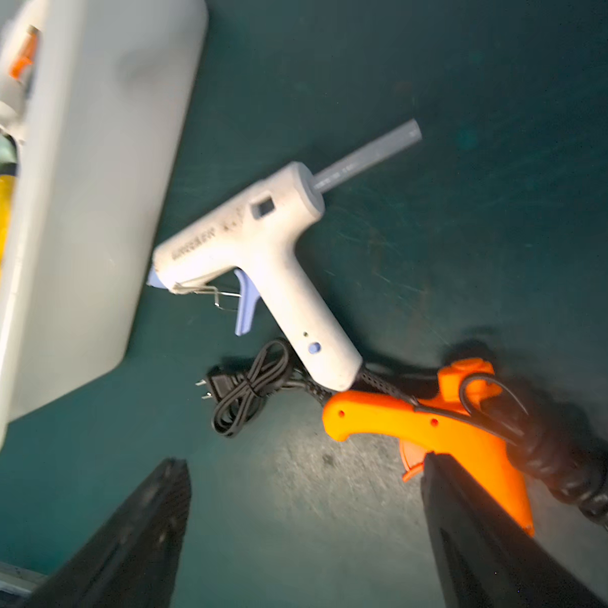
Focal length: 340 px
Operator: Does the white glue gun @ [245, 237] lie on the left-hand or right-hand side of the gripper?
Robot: The white glue gun @ [245, 237]? left.
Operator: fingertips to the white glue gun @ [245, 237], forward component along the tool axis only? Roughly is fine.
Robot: Something like 6 in.
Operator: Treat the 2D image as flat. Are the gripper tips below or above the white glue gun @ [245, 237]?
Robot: In the 2D image, the gripper tips are below the white glue gun @ [245, 237].
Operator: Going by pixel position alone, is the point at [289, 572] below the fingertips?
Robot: Yes.
